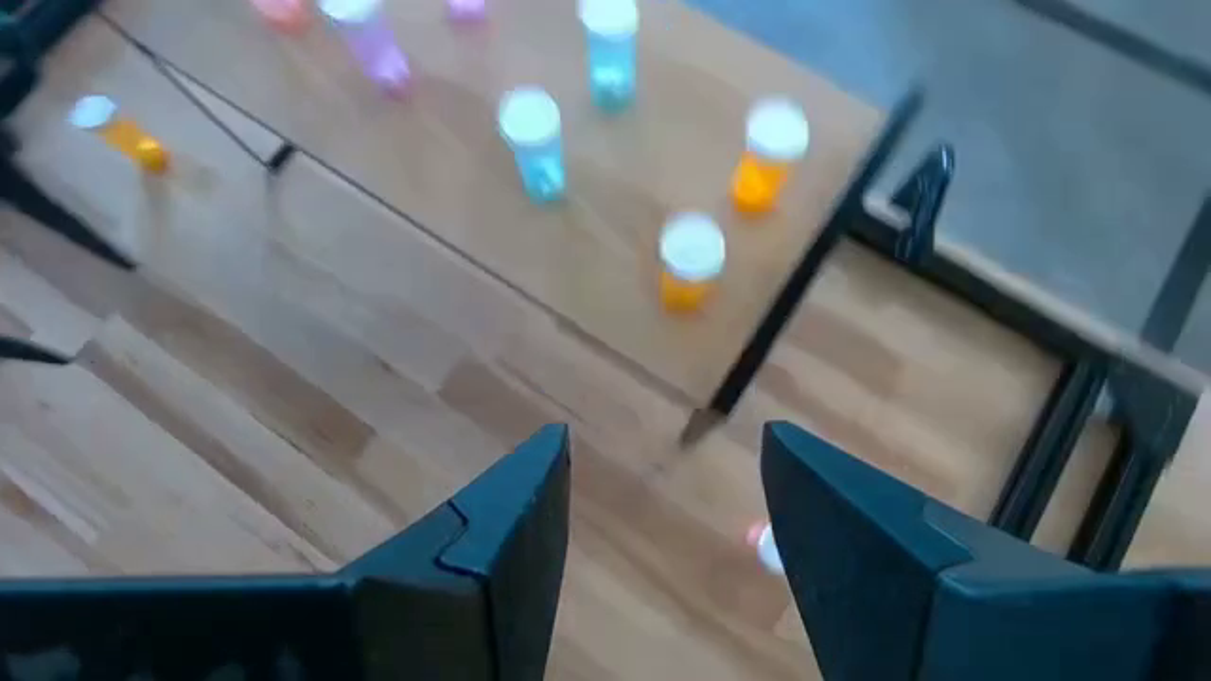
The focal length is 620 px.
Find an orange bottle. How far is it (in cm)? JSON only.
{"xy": [776, 144], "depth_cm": 26.7}
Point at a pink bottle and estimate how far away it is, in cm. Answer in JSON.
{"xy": [375, 46], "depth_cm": 31.6}
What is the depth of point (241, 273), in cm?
47.7
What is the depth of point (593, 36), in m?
0.289
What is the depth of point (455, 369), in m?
0.457
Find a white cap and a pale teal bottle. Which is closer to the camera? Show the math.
White cap: at (691, 235), depth ≈ 25.6 cm
Pale teal bottle: at (612, 44), depth ≈ 28.9 cm
Compare the depths: 25.6 < 28.9
Answer: white cap
